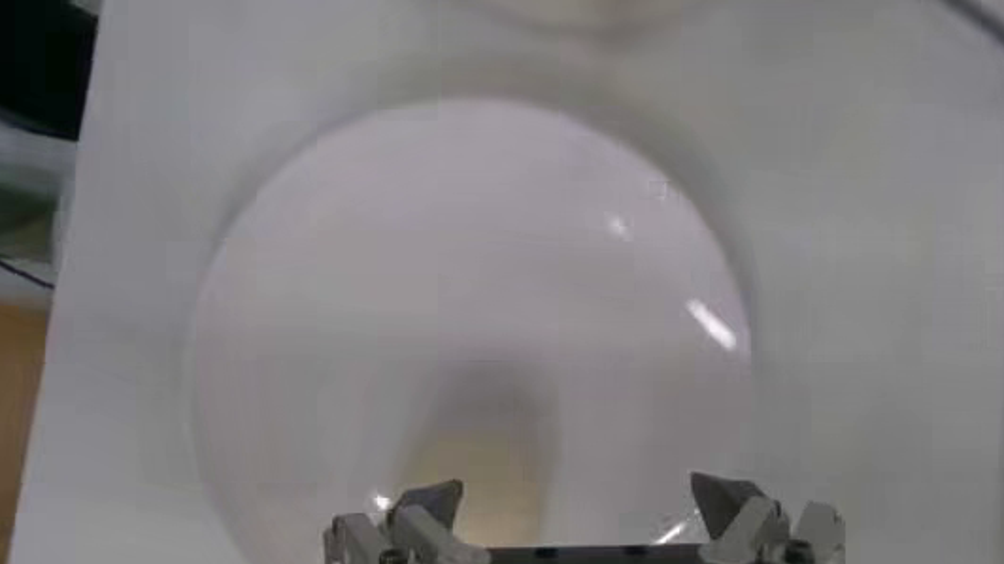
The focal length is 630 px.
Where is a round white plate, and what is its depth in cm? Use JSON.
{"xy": [472, 321], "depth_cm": 36.9}
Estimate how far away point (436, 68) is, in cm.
38.0
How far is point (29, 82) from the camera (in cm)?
75.7
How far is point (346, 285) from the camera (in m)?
0.356
